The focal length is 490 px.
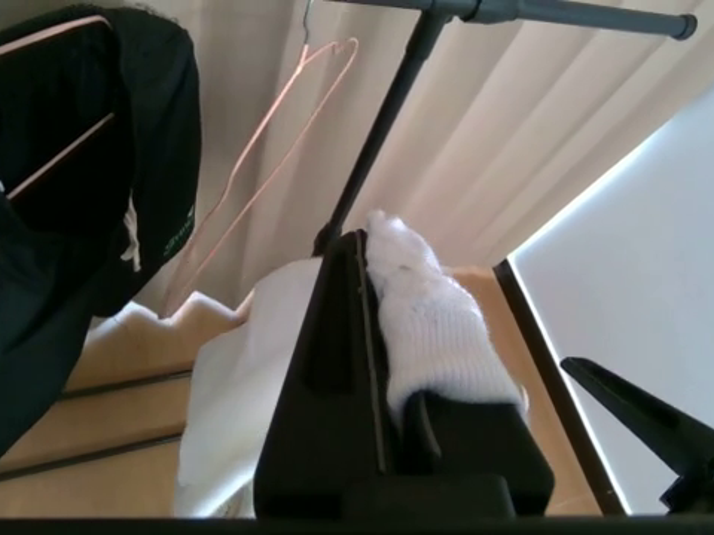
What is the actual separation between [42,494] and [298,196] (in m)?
0.93

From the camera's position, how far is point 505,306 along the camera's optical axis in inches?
72.40

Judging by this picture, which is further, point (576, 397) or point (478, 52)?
point (576, 397)

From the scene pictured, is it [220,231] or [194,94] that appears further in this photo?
[220,231]

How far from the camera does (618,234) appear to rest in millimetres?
1410

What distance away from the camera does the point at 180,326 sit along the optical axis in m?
1.43

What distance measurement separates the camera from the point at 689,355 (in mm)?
1267

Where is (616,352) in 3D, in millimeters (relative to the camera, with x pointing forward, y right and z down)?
(1457, 752, 249)

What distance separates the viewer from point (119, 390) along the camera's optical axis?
50.86 inches

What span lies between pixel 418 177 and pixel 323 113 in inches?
13.80

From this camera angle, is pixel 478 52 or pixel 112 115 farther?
pixel 478 52

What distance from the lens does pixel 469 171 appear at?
1.21 metres

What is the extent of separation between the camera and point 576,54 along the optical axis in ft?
3.10

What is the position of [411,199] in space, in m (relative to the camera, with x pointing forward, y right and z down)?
(1.259, 0.135, -0.173)

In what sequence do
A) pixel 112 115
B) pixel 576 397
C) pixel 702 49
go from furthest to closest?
pixel 576 397
pixel 702 49
pixel 112 115

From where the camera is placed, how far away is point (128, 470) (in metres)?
1.21

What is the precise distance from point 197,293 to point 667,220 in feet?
4.14

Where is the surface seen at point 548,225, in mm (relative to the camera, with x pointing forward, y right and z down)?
(1634, 621, -139)

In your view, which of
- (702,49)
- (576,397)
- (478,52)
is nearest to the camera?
(478,52)

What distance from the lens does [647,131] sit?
1.27 metres

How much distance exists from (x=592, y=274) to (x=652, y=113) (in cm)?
49.0

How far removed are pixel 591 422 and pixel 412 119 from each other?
1159 mm

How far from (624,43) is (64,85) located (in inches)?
38.37
